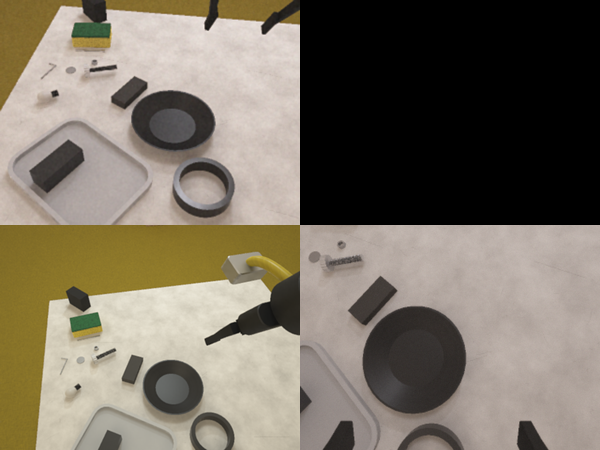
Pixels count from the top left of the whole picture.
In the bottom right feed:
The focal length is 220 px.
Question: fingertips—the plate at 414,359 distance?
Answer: about 23.9 cm

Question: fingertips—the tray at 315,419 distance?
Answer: about 31.4 cm

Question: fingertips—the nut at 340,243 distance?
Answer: about 39.3 cm

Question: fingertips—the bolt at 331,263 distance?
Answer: about 35.7 cm

